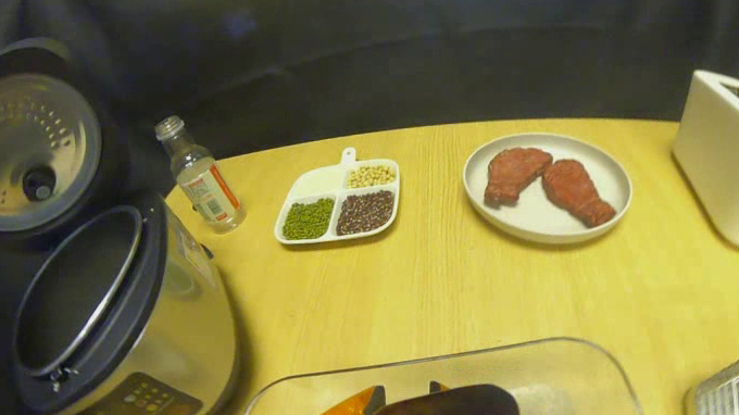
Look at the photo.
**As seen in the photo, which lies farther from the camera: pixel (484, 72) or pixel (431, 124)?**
pixel (431, 124)

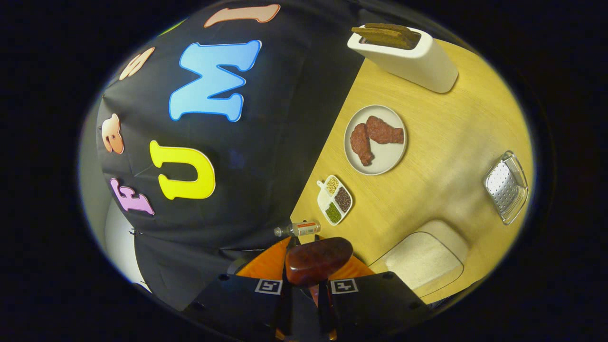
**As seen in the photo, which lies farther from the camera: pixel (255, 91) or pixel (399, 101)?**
pixel (255, 91)

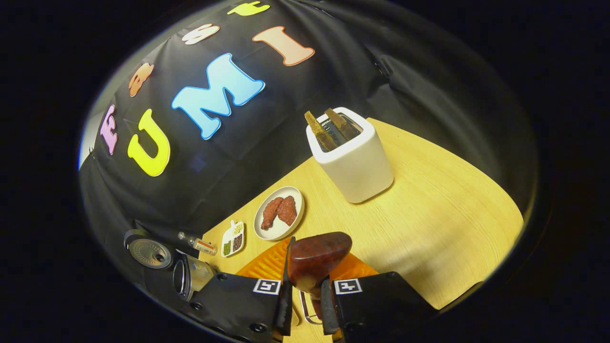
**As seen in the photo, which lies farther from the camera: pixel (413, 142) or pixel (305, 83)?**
pixel (305, 83)

